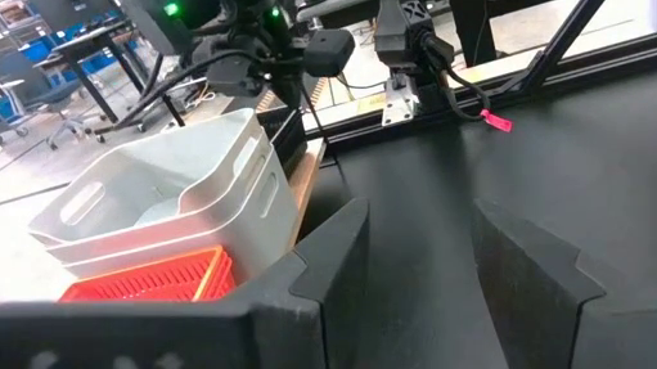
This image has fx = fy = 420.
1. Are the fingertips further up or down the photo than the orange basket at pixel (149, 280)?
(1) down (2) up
2
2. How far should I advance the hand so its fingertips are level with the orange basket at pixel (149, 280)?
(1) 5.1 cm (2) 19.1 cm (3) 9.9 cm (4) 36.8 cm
2
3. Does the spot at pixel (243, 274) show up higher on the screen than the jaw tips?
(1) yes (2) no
2
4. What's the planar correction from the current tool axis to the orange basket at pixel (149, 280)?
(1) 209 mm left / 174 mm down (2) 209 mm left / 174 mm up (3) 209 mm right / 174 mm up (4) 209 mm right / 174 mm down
1
